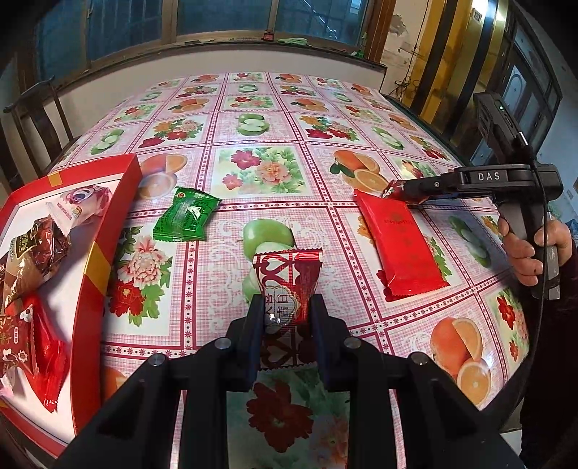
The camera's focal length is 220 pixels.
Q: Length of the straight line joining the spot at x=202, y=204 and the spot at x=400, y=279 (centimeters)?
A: 16.5cm.
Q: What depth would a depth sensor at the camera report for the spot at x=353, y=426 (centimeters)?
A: 4.1cm.
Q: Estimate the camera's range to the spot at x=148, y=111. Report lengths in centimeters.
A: 32.0cm.
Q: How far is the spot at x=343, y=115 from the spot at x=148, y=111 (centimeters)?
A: 39.4cm.
